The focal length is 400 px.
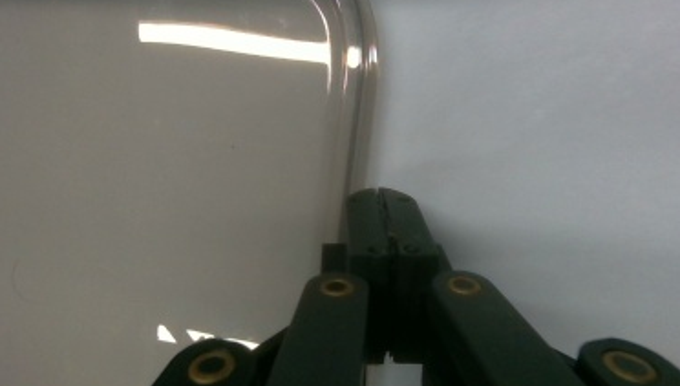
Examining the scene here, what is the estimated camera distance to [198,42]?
12.7 centimetres

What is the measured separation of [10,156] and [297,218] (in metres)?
0.121

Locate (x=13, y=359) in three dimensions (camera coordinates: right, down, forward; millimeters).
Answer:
(-129, 66, 156)

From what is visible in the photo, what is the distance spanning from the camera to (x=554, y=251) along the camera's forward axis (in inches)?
4.06

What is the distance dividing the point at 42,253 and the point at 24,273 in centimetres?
1.3

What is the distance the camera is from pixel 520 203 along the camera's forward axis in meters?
0.105

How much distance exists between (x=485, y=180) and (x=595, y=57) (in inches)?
1.55

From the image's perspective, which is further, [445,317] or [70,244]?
[70,244]

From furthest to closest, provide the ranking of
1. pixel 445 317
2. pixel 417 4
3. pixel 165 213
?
1. pixel 165 213
2. pixel 417 4
3. pixel 445 317

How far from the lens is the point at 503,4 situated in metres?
0.103

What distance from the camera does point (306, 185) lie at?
0.353 feet

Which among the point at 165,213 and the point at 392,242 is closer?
the point at 392,242

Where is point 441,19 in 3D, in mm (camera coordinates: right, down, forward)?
(28, -47, 108)

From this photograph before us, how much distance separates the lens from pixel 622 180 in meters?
0.098

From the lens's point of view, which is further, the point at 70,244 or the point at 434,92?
the point at 70,244

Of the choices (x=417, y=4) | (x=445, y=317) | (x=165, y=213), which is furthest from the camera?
(x=165, y=213)

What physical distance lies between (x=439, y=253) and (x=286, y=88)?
0.071m

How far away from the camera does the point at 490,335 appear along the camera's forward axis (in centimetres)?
5.6

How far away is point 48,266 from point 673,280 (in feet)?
0.654

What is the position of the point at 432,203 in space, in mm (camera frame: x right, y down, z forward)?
(26, 3, 111)

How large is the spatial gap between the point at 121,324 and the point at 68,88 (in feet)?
0.283

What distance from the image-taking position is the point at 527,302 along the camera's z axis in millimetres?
105

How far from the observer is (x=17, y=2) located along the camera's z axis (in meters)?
0.140
